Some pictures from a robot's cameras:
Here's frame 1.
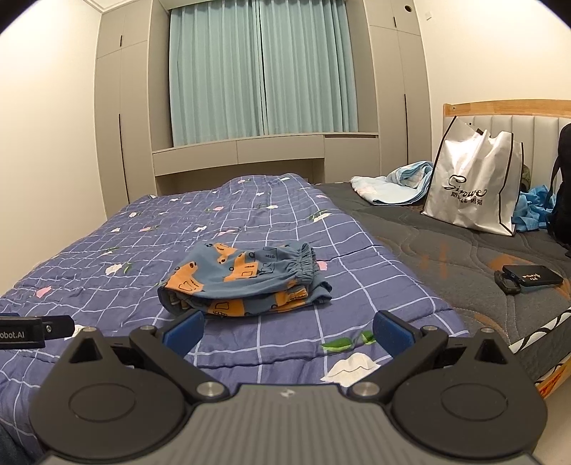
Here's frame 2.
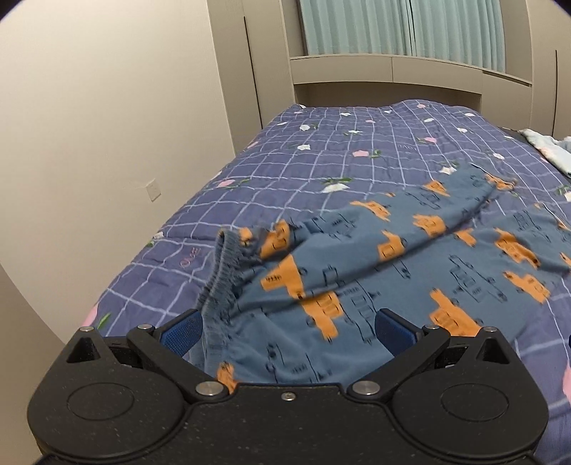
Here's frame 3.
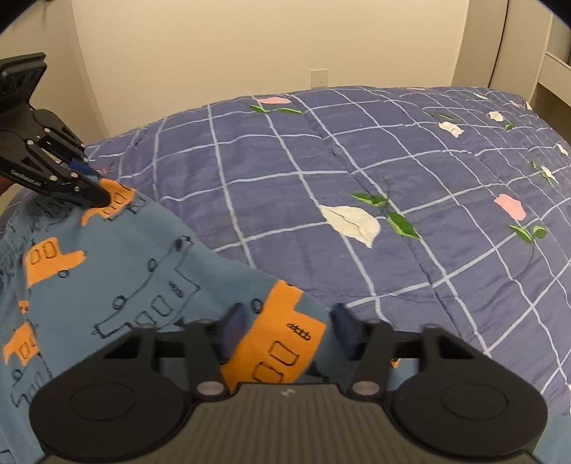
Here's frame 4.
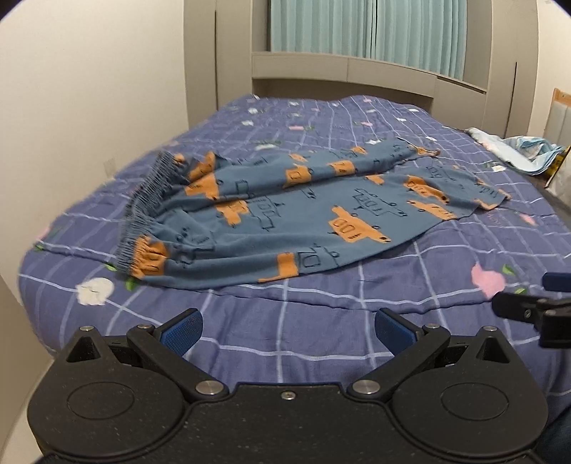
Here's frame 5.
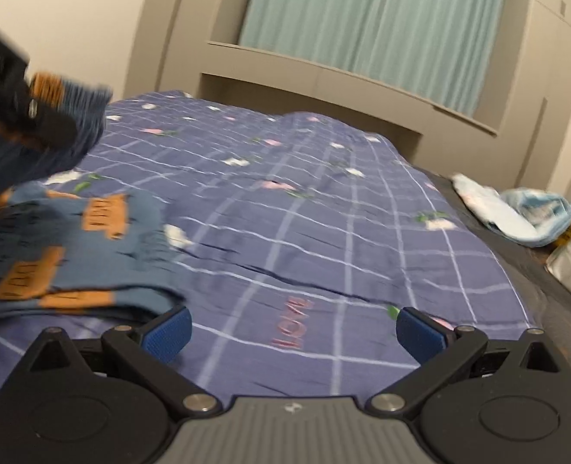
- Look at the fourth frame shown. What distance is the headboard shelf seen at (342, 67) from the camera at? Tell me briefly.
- Its depth is about 155 centimetres.
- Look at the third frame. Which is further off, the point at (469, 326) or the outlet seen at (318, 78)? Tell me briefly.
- That's the outlet seen at (318, 78).
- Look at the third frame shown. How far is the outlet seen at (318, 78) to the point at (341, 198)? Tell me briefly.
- I get 111 centimetres.
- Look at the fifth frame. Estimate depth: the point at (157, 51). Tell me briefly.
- Roughly 166 centimetres from the viewpoint.
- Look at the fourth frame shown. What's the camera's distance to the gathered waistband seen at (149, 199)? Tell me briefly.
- It's roughly 30 centimetres from the lens.
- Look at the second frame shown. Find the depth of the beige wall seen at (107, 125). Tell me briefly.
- I'd estimate 91 centimetres.
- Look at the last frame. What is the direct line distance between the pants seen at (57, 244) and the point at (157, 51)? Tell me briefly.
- About 196 centimetres apart.
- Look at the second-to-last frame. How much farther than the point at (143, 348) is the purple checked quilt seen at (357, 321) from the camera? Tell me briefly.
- 13 centimetres.
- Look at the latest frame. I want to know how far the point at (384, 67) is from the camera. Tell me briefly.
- 193 centimetres, roughly.
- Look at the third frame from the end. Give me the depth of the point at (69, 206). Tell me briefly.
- Depth: 19 centimetres.
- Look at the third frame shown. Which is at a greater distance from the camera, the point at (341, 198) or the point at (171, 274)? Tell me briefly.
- The point at (341, 198) lies farther out.
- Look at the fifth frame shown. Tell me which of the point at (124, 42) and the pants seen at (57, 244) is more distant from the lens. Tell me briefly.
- Farther: the point at (124, 42)
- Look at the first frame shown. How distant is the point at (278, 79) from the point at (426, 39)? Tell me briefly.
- They're about 147 centimetres apart.
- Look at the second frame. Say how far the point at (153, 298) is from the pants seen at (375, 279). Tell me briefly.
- Close to 28 centimetres.
